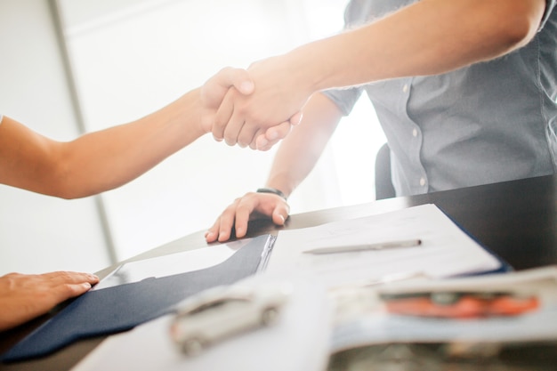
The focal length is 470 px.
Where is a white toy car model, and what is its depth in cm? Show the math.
Location: (225, 314)
Endpoints: (170, 334), (291, 290)
Apparent size = √((291 − 170)² + (334 − 290)²) = 129 px
True size ≈ 9.8 cm
Distance from the camera = focal length × true size / apparent size = 470 × 9.8 / 129 = 35.7 cm
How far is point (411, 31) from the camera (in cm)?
71.1
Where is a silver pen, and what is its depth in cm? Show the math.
Location: (367, 246)
Endpoints: (303, 252), (421, 242)
Apparent size = √((421 − 303)² + (252 − 242)²) = 118 px
True size ≈ 12.9 cm
Distance from the camera = focal length × true size / apparent size = 470 × 12.9 / 118 = 51.4 cm
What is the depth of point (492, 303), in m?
0.342
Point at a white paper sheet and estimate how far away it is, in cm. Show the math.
Location: (384, 262)
Endpoints: (272, 252), (493, 255)
Apparent size = √((493 − 272)² + (255 − 252)²) = 221 px
True size ≈ 24.2 cm
Distance from the camera = focal length × true size / apparent size = 470 × 24.2 / 221 = 51.5 cm
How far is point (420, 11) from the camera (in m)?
0.710
